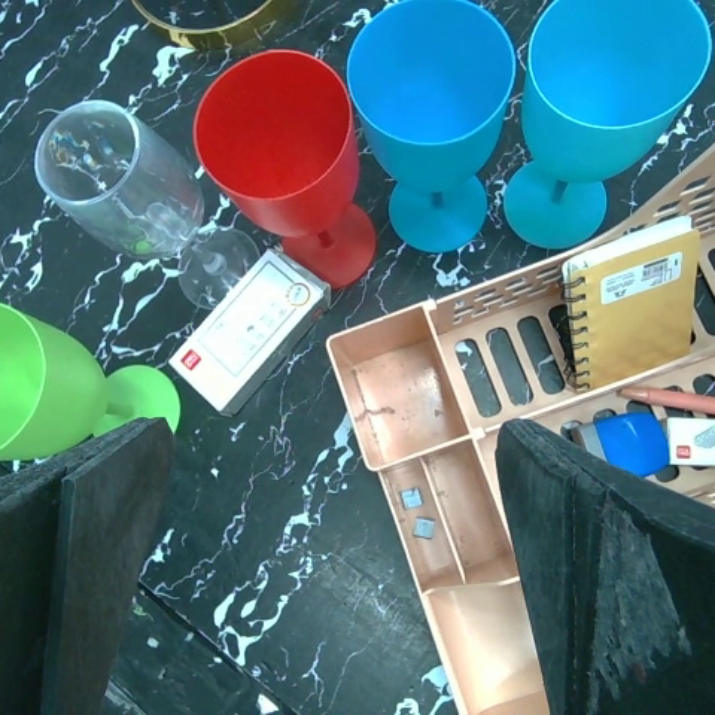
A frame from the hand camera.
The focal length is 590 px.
(1) If the notebook is the target, which direction of camera turn would correct the aim, right or left?
Solution: Right.
(2) To get the small white box at (250, 331) out of the picture by the longest sideways route, do I slide it left or right?
Solution: Right.
